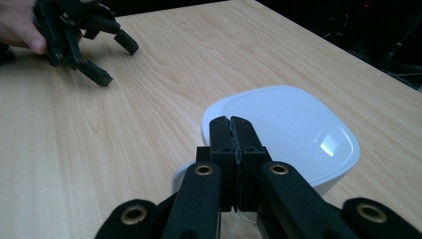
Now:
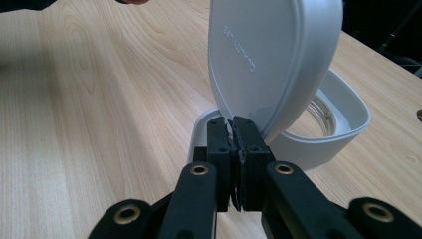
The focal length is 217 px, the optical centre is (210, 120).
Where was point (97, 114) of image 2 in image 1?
[101, 154]
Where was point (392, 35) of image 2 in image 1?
[399, 44]
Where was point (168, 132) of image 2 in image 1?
[172, 172]
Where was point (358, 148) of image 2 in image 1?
[371, 181]
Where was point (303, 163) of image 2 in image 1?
hidden
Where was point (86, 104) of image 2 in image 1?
[91, 144]
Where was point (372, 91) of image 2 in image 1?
[381, 115]
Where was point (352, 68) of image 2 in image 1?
[359, 91]
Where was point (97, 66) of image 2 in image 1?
[102, 103]
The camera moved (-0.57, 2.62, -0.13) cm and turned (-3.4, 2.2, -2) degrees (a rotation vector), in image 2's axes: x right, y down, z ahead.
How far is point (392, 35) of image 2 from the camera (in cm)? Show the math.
Same point in image 1: (399, 44)
Lens distortion: small
Without the rotation = (399, 44) rotated by (3.4, -2.2, 2) degrees = (391, 38)
Parallax in y = 38 - 35 = 3 px, too small to triangulate
Depth by eye ~ 166.3 cm
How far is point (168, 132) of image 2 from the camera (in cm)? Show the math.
Same point in image 1: (172, 172)
Lens distortion: small
Without the rotation = (172, 172) rotated by (3.4, -2.2, 2) degrees = (162, 157)
Parallax in y = 157 - 132 = 25 px
Pixels from centre = 157 - 120 = 37 px
Depth = (focal length * move down - pixels from centre * move ahead) / parallax = (217 * 2.62 - 37 * (-0.13)) / 25 = (568.54 - (-4.81)) / 25 = 573.35 / 25 = 22.9 cm
